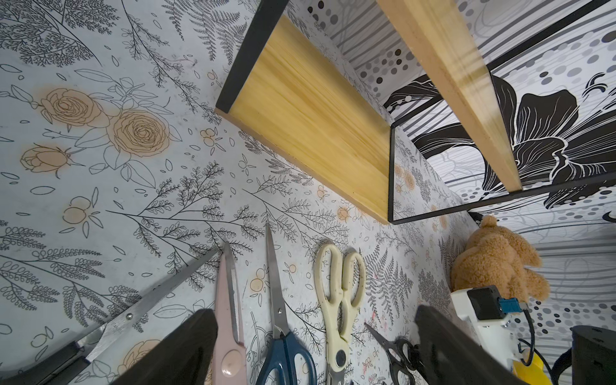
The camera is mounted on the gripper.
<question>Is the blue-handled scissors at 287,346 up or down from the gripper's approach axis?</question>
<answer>down</answer>
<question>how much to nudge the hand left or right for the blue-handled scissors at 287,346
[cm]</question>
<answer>2.2 centimetres left</answer>
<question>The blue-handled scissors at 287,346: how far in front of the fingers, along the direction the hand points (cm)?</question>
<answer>5.6 centimetres</answer>
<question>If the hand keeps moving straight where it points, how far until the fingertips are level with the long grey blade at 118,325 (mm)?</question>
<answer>27 millimetres</answer>
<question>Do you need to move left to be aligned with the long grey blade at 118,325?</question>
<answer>yes</answer>
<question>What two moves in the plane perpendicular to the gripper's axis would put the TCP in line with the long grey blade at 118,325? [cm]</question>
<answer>12.4 centimetres left, 4.6 centimetres down</answer>
